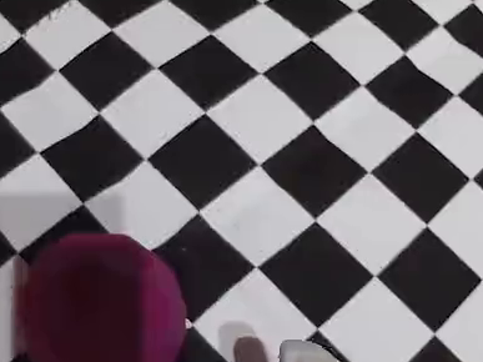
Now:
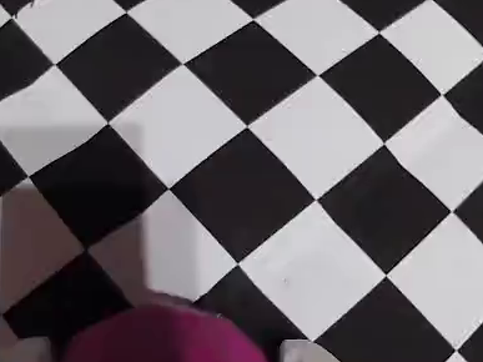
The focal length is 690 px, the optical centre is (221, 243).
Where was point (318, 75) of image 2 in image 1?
[261, 73]
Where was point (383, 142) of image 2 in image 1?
[313, 122]
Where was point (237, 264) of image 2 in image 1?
[198, 212]
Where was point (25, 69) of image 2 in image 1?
[34, 74]
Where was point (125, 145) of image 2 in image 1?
[112, 129]
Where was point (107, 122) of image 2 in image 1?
[99, 113]
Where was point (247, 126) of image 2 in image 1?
[205, 113]
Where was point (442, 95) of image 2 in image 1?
[362, 85]
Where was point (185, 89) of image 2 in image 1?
[157, 86]
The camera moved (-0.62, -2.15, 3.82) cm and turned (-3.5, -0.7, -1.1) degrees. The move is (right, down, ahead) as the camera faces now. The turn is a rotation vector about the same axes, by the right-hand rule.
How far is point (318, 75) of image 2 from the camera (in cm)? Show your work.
In image 1: (261, 73)
Lens distortion: too large to triangulate
Depth ≈ 14.2 cm
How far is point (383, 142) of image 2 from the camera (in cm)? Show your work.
In image 1: (313, 122)
Lens distortion: too large to triangulate
Depth ≈ 13.6 cm
